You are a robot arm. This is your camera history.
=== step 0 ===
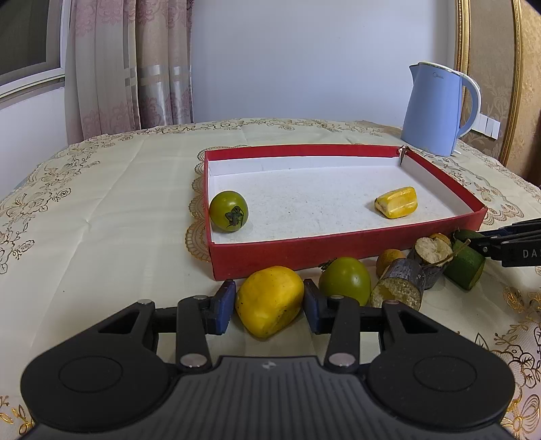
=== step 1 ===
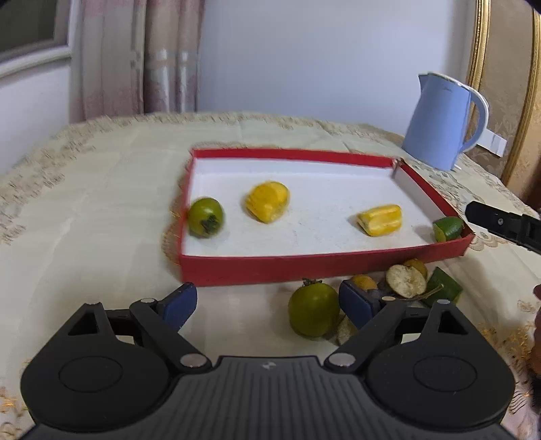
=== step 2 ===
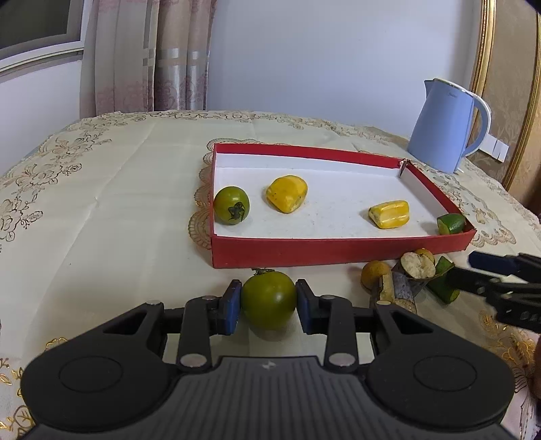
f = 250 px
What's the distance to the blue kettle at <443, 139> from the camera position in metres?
0.493 m
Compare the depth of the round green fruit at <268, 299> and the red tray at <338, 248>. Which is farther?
the red tray
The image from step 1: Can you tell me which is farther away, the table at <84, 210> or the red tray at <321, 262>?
the table
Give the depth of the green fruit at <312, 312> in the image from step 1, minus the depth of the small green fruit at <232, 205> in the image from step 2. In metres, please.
-0.075 m
